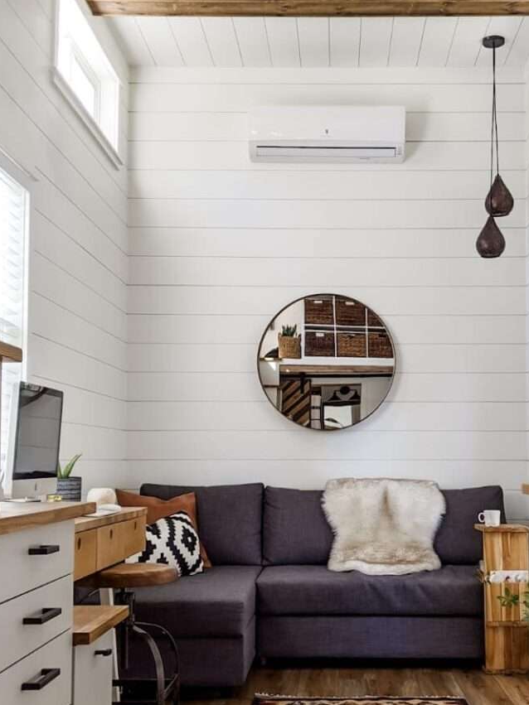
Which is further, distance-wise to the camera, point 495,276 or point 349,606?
point 495,276

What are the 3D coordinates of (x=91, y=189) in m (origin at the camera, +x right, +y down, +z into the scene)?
(-0.83, -0.79, 4.76)

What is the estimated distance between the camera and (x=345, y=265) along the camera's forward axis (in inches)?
216

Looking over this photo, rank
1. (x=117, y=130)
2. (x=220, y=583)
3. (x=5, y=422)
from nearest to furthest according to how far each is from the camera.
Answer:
(x=5, y=422), (x=220, y=583), (x=117, y=130)

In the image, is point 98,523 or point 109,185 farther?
point 109,185

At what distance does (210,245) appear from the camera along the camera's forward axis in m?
5.56

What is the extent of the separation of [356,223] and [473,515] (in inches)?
70.8

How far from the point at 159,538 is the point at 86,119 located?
6.55 feet

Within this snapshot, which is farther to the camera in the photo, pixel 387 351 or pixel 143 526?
pixel 387 351

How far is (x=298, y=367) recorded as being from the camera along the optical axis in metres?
5.41

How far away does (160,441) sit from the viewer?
5.47m

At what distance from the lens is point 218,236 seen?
5563mm

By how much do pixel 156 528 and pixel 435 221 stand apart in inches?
93.3

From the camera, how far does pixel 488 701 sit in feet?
12.8

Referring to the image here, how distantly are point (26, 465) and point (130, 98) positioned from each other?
326 centimetres

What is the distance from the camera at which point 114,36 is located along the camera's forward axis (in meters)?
5.18

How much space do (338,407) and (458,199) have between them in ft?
4.58

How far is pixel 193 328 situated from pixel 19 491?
274 centimetres

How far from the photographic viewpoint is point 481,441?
532 cm

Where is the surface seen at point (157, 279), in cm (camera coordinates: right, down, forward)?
(-61, -42, 558)

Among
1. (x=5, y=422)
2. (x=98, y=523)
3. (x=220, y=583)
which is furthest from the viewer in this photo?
(x=220, y=583)

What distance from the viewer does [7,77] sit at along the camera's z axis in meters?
3.47

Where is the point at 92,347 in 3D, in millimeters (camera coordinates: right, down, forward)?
(-832, -21, 4720)
